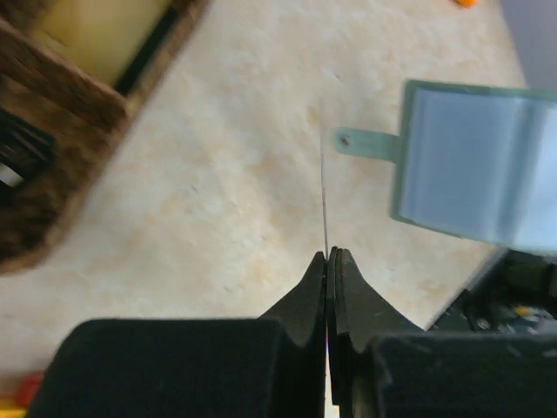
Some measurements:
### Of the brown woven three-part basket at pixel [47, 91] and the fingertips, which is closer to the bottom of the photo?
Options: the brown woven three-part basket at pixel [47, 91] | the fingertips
the fingertips

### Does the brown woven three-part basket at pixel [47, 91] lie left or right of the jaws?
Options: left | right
left

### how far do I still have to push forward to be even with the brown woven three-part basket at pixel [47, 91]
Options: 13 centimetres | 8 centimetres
13 centimetres

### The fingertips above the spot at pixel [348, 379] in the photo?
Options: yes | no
yes

